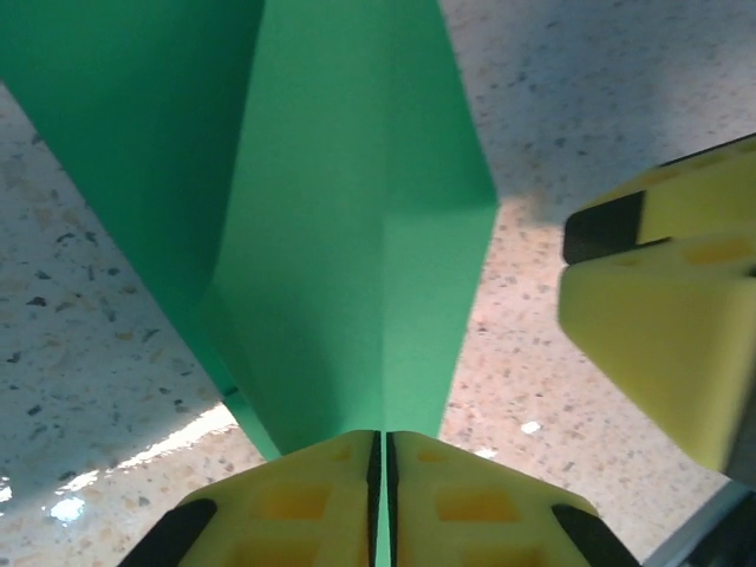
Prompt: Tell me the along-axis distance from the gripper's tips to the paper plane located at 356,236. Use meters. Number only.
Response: 0.042

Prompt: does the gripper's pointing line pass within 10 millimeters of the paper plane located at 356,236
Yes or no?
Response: no

